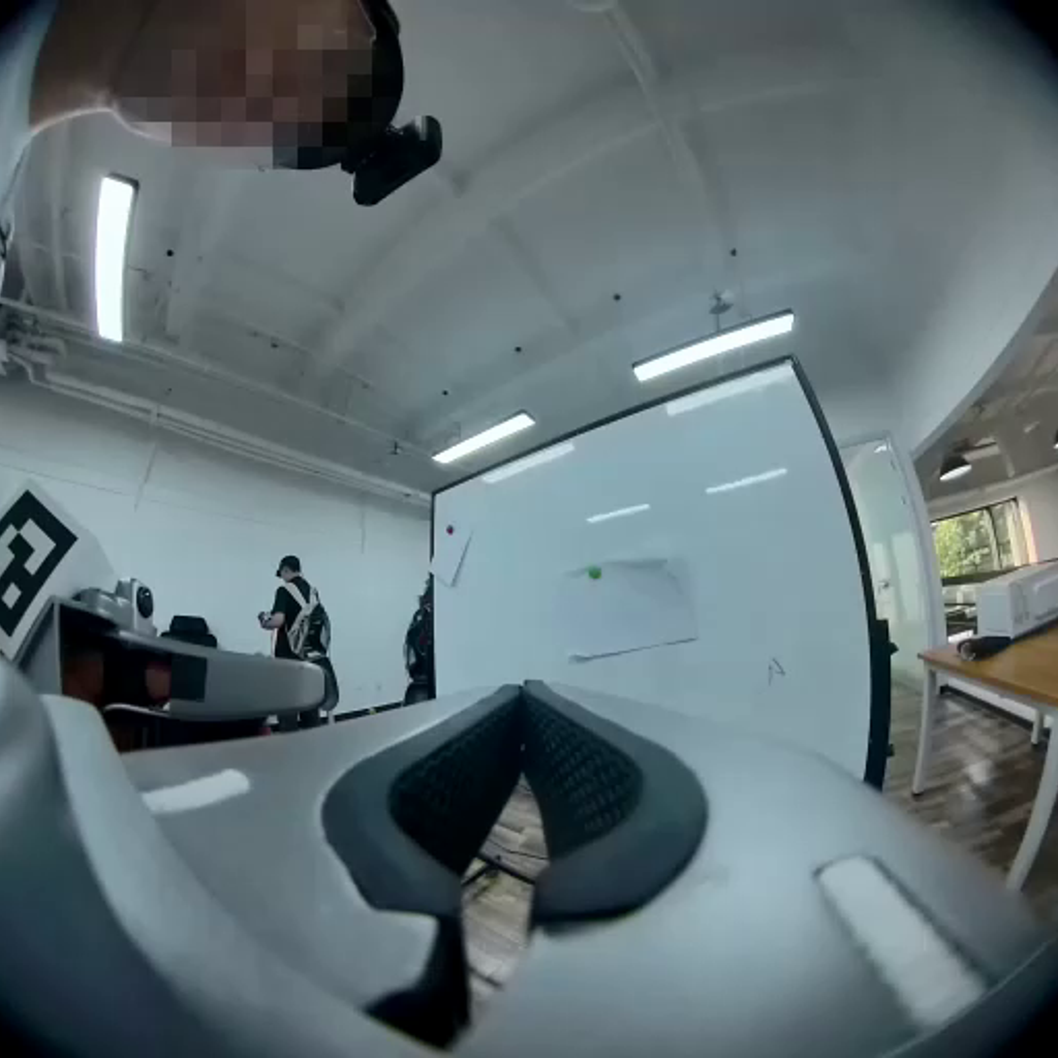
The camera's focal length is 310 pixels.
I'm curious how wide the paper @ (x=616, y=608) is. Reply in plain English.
Looks like 7.9 inches.
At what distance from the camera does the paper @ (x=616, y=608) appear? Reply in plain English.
About 26.8 inches.
